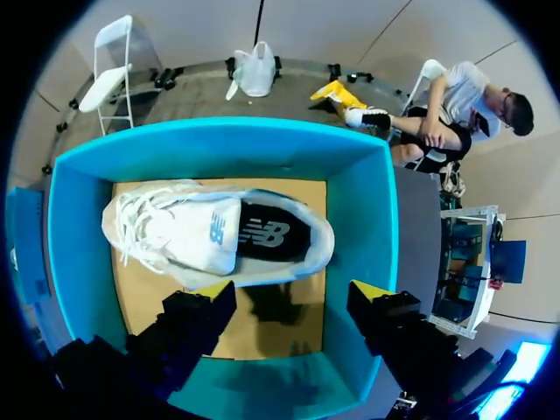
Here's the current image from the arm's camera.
From the viewpoint of this photo, the shoe at 218,236 is 139 millimeters away.
The surface at 379,218 lies at roughly 152 millimeters from the camera.
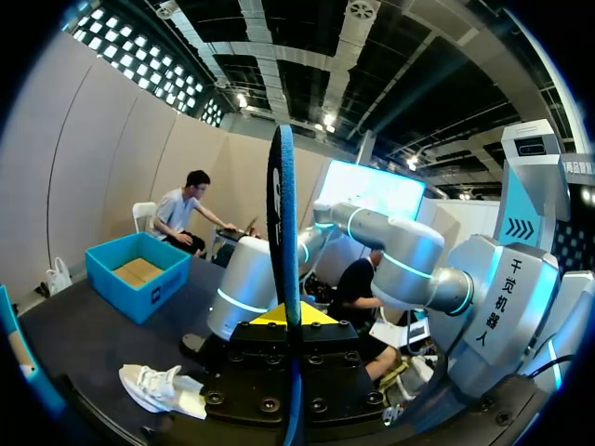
From the viewpoint of this photo, the surface at 428,206 is 2131 millimeters away.
The surface at 381,70 lies at roughly 2723 millimeters from the camera.
